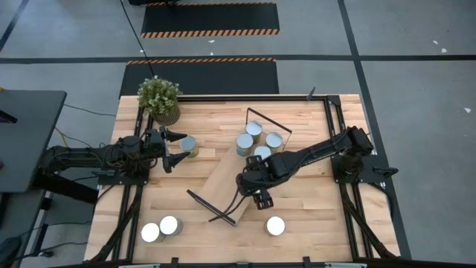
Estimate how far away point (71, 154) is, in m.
0.805
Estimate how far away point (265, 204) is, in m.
0.770
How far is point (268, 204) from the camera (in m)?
0.773
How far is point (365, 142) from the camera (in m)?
0.669
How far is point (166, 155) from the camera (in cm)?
84.9
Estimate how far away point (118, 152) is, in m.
0.824
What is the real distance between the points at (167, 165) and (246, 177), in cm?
29.6
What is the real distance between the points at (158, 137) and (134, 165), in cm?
20.8
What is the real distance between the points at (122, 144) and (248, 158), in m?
0.414
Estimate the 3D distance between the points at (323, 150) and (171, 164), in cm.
50.6
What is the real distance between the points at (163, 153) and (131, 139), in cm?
12.3
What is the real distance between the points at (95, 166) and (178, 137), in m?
0.328
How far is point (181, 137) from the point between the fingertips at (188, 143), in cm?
4.5
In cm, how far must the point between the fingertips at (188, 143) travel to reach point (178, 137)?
5.2
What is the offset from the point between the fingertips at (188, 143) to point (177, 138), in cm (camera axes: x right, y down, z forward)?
-4.9, -1.6, 2.9
